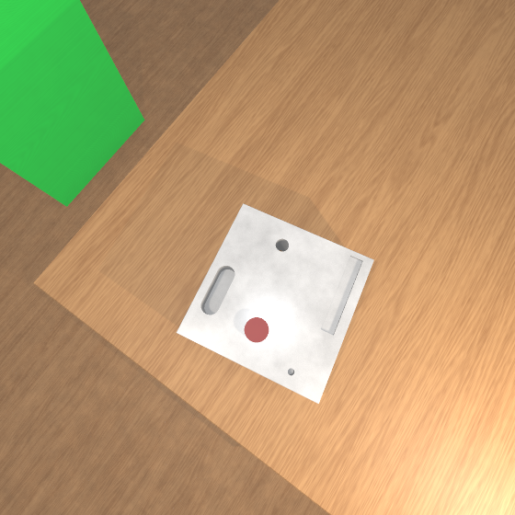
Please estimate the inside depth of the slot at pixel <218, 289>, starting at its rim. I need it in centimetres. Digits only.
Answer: 2.7
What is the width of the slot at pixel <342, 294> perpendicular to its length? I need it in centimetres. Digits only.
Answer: 1.9
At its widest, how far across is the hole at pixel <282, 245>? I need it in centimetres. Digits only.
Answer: 2.0
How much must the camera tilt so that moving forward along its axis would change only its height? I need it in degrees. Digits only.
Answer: 14
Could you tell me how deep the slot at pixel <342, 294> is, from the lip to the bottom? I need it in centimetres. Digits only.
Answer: 0.4
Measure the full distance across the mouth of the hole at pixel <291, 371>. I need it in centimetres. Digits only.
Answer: 0.9
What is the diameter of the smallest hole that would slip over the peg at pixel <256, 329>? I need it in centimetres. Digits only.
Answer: 3.4
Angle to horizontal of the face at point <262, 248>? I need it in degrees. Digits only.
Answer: 0
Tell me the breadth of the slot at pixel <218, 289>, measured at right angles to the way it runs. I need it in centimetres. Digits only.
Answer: 2.7
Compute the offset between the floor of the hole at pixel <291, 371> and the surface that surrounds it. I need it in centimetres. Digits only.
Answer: 1.4
